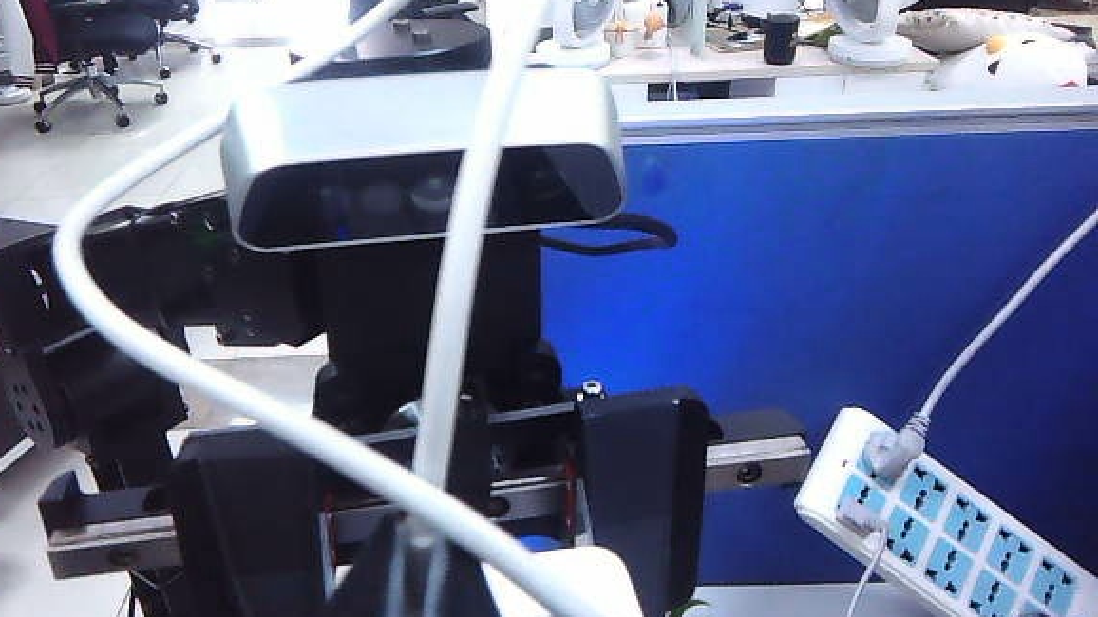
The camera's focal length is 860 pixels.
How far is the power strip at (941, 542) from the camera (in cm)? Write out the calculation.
Real size ≈ 21.4 cm
Opposite edges: (819, 453), (1034, 610)
Size in the image = √((1034 − 819)² + (610 − 453)²) = 266 px
Distance = focal length × real size ÷ size in the image = 860 × 21.4 ÷ 266 = 69.2 cm
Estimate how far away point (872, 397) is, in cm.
69.2
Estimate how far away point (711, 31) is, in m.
2.372
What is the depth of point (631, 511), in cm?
19.2
